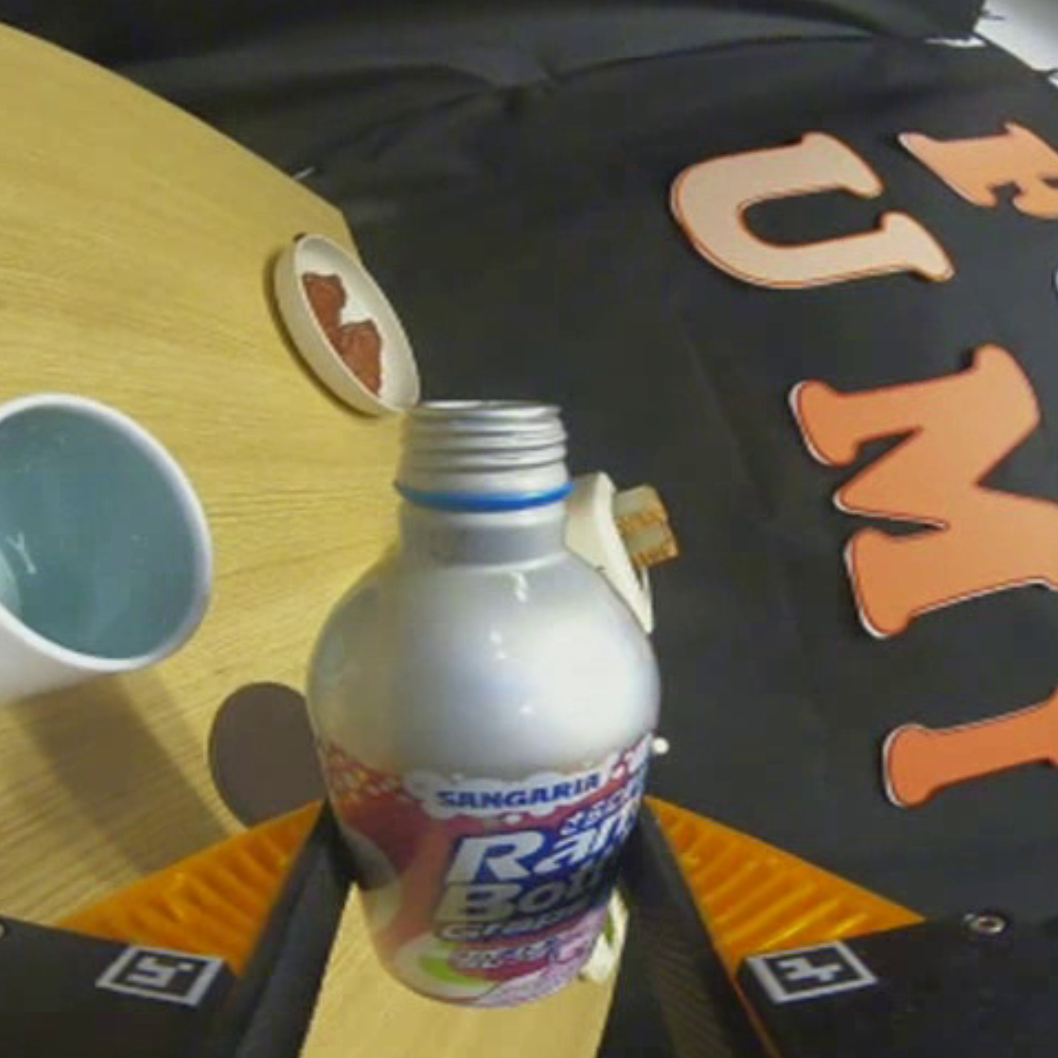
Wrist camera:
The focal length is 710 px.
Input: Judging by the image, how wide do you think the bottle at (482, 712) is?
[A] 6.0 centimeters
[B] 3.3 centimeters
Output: [A] 6.0 centimeters
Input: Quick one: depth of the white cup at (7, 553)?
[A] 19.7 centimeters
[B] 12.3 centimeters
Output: [A] 19.7 centimeters
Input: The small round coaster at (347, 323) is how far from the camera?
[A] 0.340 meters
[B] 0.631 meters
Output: [B] 0.631 meters
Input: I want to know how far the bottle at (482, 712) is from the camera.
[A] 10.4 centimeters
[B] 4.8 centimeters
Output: [A] 10.4 centimeters
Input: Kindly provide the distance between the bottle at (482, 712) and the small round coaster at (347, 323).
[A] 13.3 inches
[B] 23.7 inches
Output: [B] 23.7 inches
